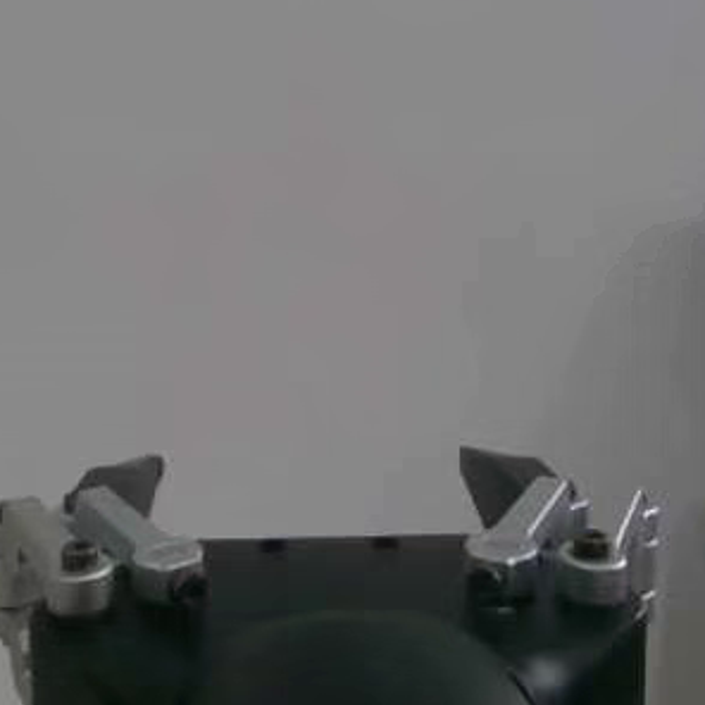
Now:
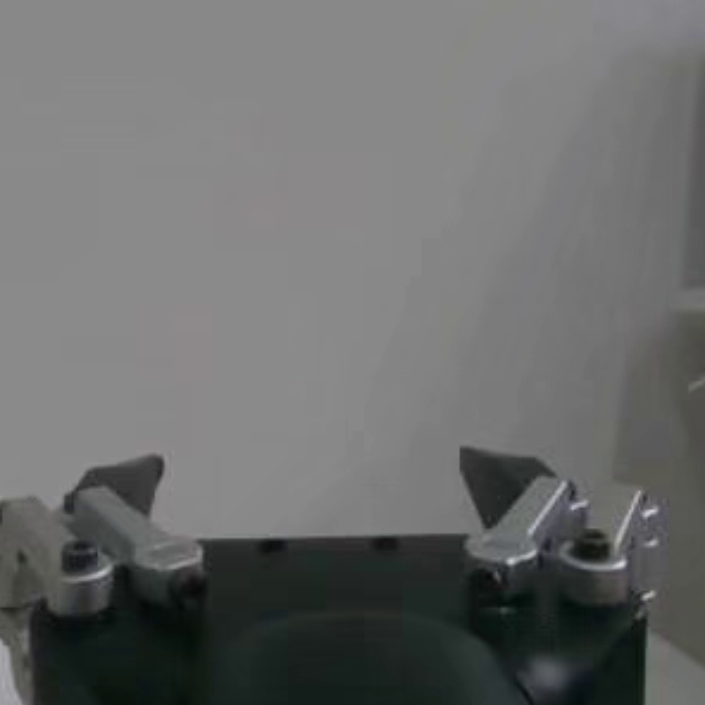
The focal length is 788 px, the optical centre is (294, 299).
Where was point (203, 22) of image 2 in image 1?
[230, 211]
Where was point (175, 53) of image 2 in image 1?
[202, 242]
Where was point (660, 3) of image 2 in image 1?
[679, 179]
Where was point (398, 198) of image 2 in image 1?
[425, 380]
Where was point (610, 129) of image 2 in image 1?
[637, 304]
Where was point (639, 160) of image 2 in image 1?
[668, 334]
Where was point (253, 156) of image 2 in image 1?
[279, 340]
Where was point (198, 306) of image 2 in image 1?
[223, 494]
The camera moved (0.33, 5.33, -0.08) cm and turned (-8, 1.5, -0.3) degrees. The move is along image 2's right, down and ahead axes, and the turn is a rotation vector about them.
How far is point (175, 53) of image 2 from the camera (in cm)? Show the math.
Match in image 1: (202, 242)
Lens distortion: small
Corrected for the turn = (202, 242) rotated by (8, -1.5, 0.3) degrees = (180, 129)
Disparity in y = 129 - 53 = 76 px
Pixels from centre = 129 - 299 = -170 px
Depth = (focal length * move down - pixels from centre * move ahead) / disparity = (788 * 5.33 - (-170) * (-0.08)) / 76 = (4200.04 - 13.6) / 76 = 4186.44 / 76 = 55.1 cm
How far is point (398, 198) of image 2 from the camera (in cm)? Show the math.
Match in image 1: (425, 380)
Lens distortion: small
Corrected for the turn = (425, 380) rotated by (8, -1.5, 0.3) degrees = (403, 270)
Disparity in y = 270 - 198 = 72 px
Pixels from centre = 270 - 299 = -29 px
Depth = (focal length * move down - pixels from centre * move ahead) / disparity = (788 * 5.33 - (-29) * (-0.08)) / 72 = (4200.04 - 2.32) / 72 = 4197.72 / 72 = 58.3 cm
